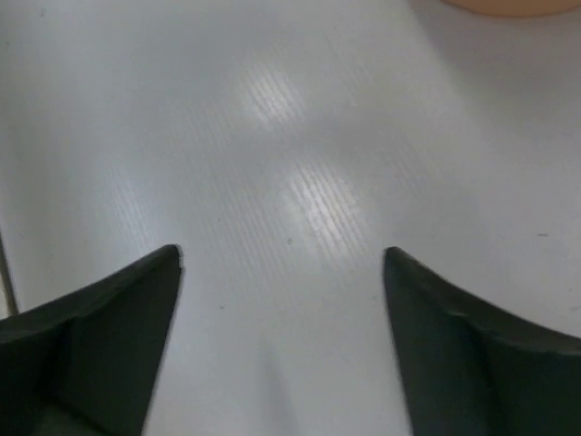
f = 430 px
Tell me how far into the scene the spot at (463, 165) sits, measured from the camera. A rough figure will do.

roughly 11 inches

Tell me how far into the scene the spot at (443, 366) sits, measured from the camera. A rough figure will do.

roughly 3 inches

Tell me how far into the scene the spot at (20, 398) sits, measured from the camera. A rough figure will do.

roughly 3 inches

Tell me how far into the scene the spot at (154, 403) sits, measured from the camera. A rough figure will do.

roughly 11 inches

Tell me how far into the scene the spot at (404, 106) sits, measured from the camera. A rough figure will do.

roughly 12 inches

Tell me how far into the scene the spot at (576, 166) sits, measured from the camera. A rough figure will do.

roughly 11 inches

